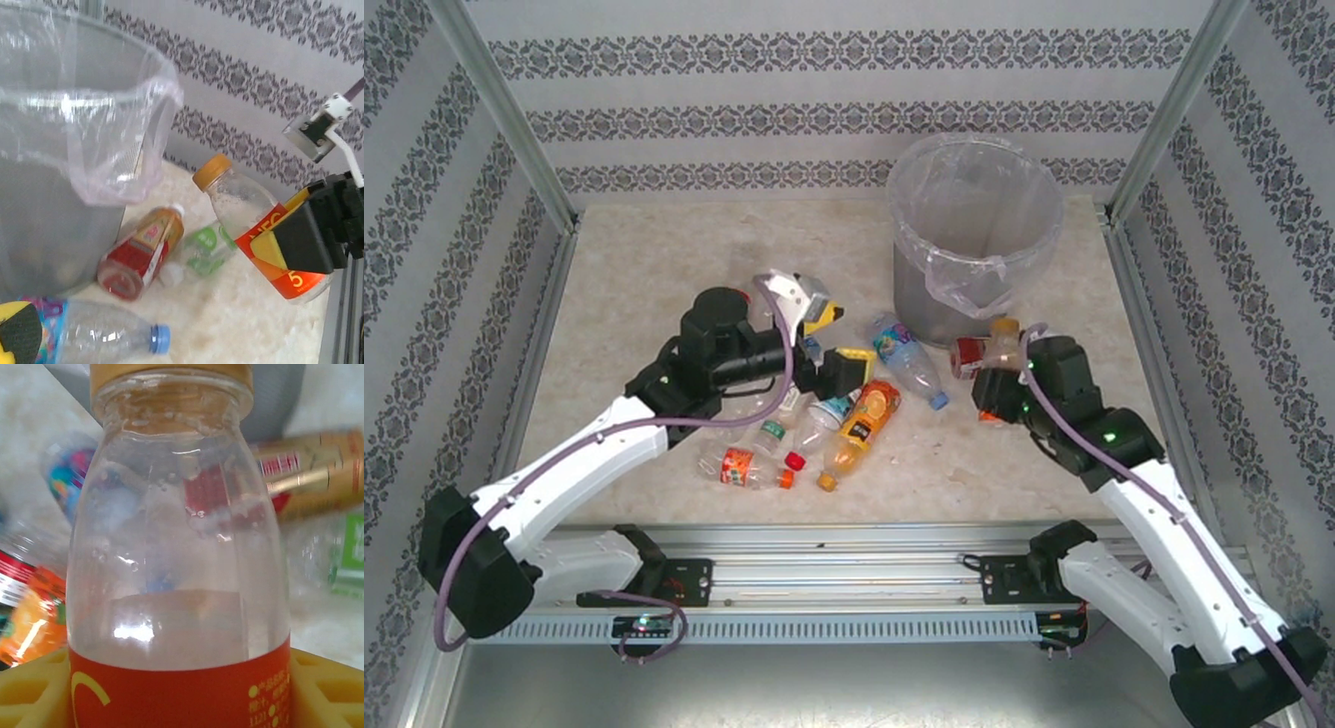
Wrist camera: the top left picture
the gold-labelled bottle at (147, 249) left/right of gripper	left
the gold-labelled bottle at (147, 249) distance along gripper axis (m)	0.284
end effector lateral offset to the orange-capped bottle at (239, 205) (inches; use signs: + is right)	1.4
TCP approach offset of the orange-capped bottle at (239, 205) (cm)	19.9
